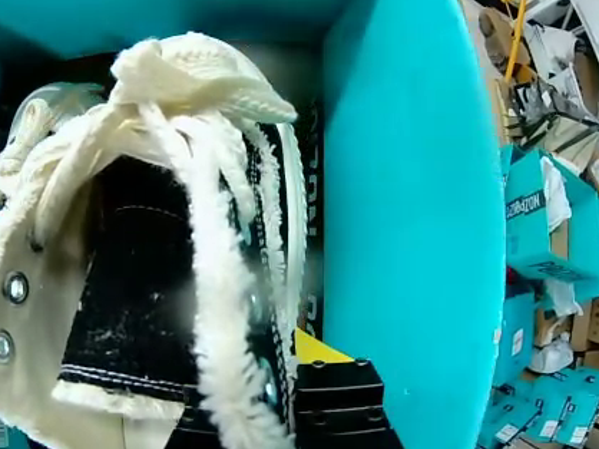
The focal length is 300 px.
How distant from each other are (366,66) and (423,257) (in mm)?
103

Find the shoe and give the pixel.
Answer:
(142,256)

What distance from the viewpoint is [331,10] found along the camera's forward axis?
0.170 meters

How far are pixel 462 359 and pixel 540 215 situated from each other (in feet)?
2.849

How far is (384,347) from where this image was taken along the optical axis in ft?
0.410

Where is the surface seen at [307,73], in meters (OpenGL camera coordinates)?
(0.007, 0.118, -0.216)

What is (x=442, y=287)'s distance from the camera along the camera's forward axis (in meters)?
0.096

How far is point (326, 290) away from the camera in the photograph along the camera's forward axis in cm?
18.3

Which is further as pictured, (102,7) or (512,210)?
(512,210)

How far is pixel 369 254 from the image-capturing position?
143 millimetres

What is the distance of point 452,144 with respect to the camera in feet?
0.302

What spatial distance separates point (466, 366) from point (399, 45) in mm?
133

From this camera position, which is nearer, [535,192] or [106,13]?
[106,13]

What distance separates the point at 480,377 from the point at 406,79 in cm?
11.8

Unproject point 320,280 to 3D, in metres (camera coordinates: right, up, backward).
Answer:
(0.013, -0.036, -0.191)

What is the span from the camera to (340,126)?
0.564 ft

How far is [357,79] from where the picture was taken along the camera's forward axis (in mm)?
153

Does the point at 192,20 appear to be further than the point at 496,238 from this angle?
Yes

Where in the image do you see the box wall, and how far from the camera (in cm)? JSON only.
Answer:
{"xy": [401, 171], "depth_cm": 12.0}
